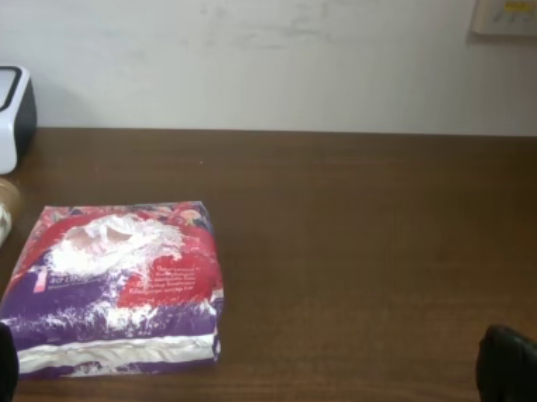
- To keep a napkin apart from the purple-red packet located at <117, 288>, which side of the photo, left or right, should it be placed on?
- Right.
- From the middle of the image, which direction, right or left, should a sideways sweep go so that it reaches the border having never met the purple-red packet located at <117, 288>?
- Right.
